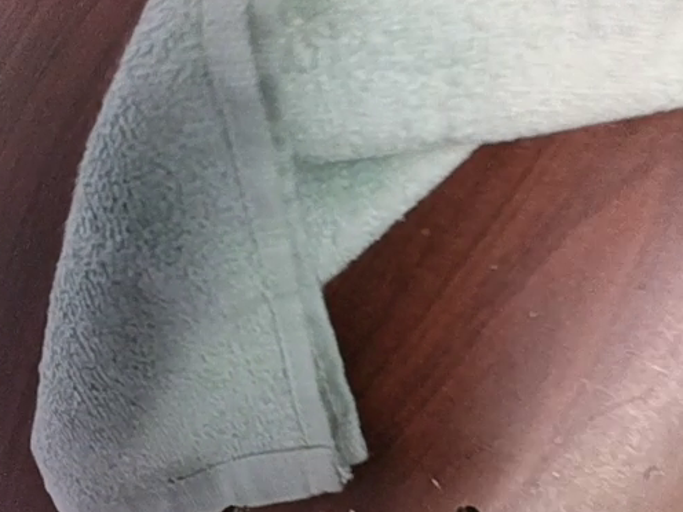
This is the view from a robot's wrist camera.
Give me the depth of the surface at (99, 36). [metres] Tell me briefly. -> The surface at (99, 36) lies at roughly 0.146 metres from the camera.
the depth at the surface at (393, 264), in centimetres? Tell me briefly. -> The surface at (393, 264) is at a depth of 12.0 centimetres.
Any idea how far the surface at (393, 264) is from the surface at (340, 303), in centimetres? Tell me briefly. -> The straight-line distance between the surface at (393, 264) and the surface at (340, 303) is 1.7 centimetres.
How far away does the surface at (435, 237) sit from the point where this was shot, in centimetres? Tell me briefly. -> In camera coordinates, the surface at (435, 237) has a depth of 11.8 centimetres.
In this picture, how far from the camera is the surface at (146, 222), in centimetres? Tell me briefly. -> The distance from the camera to the surface at (146, 222) is 8.7 centimetres.
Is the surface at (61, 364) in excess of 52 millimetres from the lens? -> Yes.
